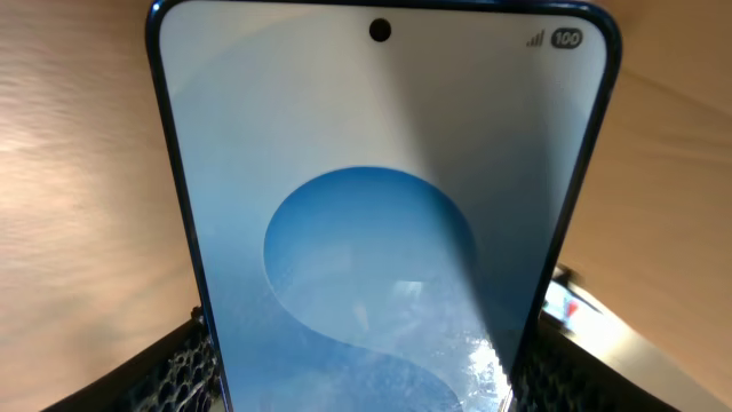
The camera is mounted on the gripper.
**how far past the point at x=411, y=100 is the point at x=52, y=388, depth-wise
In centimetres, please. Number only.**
16.9

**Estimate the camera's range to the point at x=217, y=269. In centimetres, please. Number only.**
8.3

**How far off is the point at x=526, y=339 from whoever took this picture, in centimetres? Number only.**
8.5

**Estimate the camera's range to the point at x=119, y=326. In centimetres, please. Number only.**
24.4

